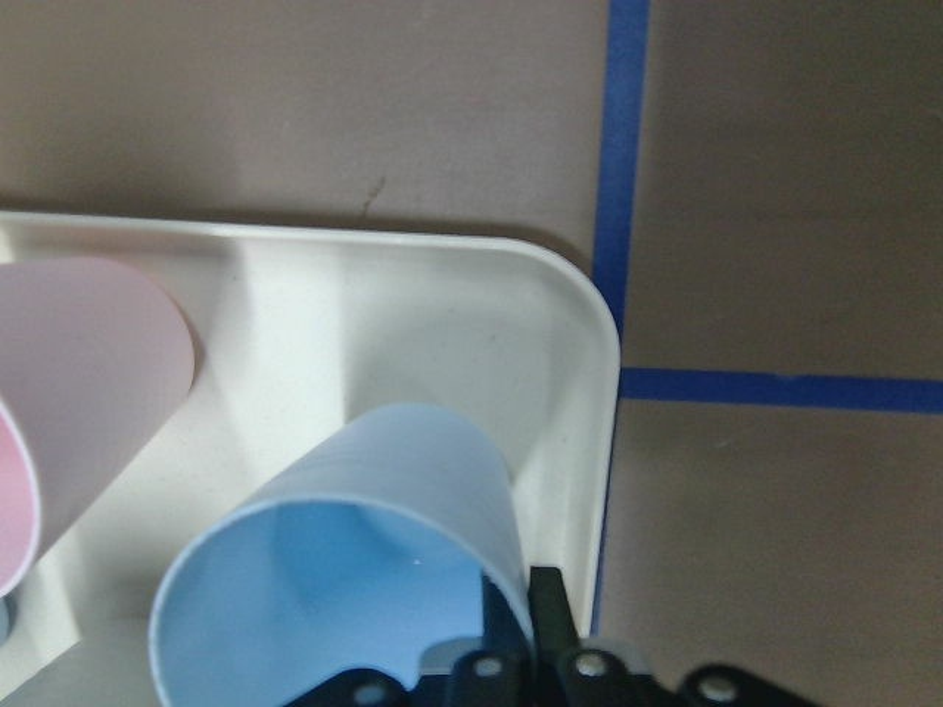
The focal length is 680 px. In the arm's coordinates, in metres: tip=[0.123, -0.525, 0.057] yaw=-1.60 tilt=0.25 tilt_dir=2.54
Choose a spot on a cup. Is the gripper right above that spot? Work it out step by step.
Cup: at (354, 560)
Spot straight below the gripper: (539, 480)
Error right in the image ~ -0.053 m
Error up in the image ~ -0.013 m
Image right, in the arm's axes = (cos(yaw), sin(yaw)) = (cos(-1.60), sin(-1.60)) = (-0.029, -1.000)
Image up, in the arm's axes = (-sin(yaw), cos(yaw)) = (1.000, -0.029)
Move = error right * image right + error up * image up = -0.053 * (-0.029, -1.000) + (-0.013) * (1.000, -0.029) = (-0.011, 0.053) m
New position = tip + move = (0.123, -0.525) + (-0.011, 0.053) = (0.112, -0.472) m
Distance to move = sqrt((-0.011)**2 + 0.053**2) = 0.054 m
Lined up (within 0.02 m)? 0.054 >= 0.02, so no
